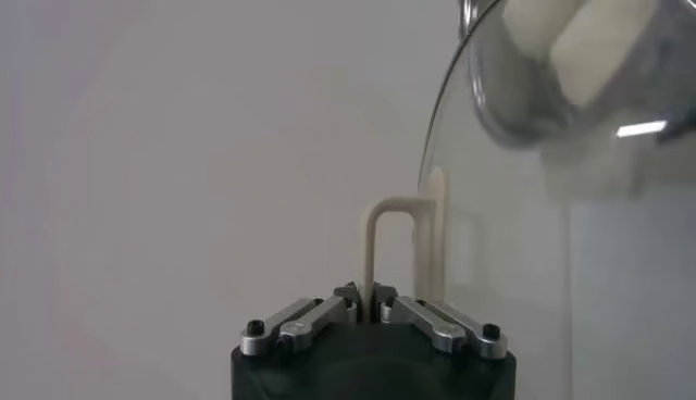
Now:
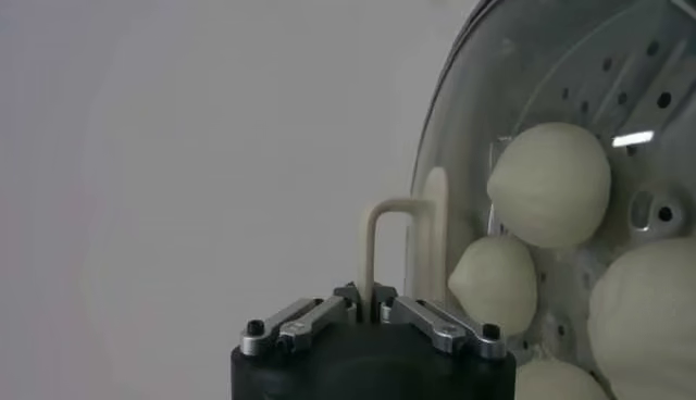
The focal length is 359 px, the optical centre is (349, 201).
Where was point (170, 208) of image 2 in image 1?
[226, 71]
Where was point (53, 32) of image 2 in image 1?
out of view
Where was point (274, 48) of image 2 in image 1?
out of view
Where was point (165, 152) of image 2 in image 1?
[217, 19]
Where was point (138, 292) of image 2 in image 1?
[205, 151]
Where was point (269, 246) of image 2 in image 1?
[319, 97]
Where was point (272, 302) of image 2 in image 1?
[326, 149]
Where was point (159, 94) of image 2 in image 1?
out of view
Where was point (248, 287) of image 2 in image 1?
[303, 137]
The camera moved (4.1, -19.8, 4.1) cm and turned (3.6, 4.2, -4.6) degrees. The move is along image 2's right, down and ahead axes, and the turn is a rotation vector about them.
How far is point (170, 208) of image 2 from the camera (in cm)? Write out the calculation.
In image 1: (226, 71)
Lens distortion: small
Corrected for the turn = (226, 71) rotated by (-3.6, -4.2, 4.6) degrees = (209, 82)
Disparity in y = 82 - 208 = -126 px
Pixels from centre = 82 - 201 = -119 px
Depth = (focal length * move down - pixels from centre * move ahead) / disparity = (359 * (-19.8) - (-119) * 4.1) / (-126) = (-7108.2 - (-487.9)) / (-126) = -6620.3 / (-126) = 52.5 cm
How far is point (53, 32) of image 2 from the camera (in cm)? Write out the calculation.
In image 1: out of view, so can't triangulate
Depth by eye: about 51.6 cm
